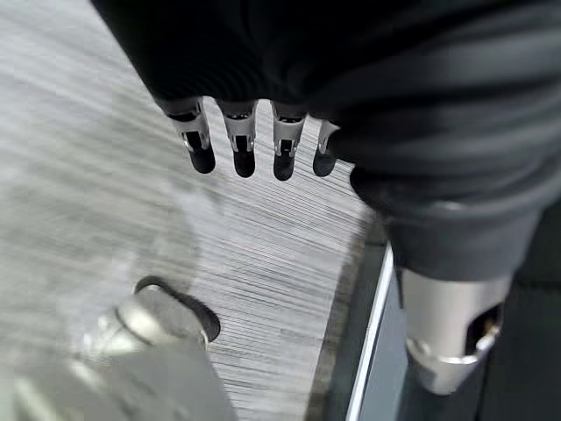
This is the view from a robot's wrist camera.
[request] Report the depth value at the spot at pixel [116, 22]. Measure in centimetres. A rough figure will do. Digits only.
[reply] 7
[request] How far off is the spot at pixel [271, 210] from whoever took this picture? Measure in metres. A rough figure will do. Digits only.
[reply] 0.63
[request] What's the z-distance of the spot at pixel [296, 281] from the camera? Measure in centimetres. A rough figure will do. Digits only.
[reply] 64
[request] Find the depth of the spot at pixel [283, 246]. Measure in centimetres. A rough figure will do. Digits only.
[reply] 63
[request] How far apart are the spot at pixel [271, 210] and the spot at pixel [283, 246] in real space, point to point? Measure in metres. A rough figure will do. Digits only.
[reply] 0.09
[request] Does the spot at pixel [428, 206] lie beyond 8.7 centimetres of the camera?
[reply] No.
